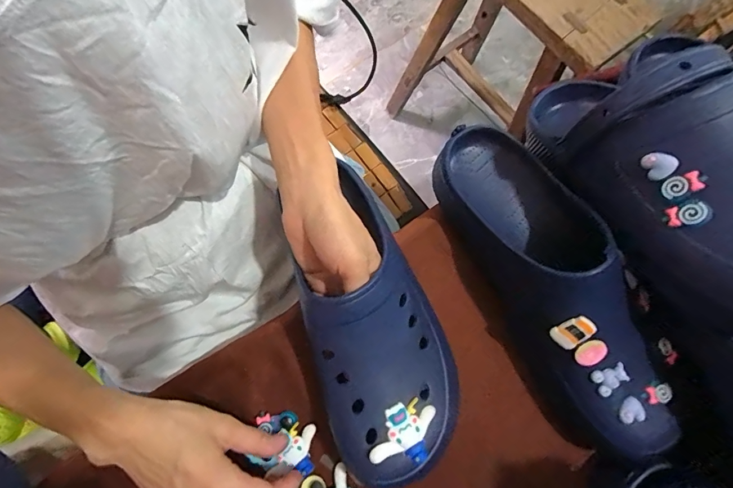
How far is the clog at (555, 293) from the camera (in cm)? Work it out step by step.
Edges: (473, 126), (654, 457)
Physical size ≈ 31.3 cm
Apparent size = √((654 − 473)² + (457 − 126)²) = 377 px
Focal length ≈ 400 px
Depth = focal length × physical size / apparent size = 400 × 31.3 / 377 = 33.2 cm
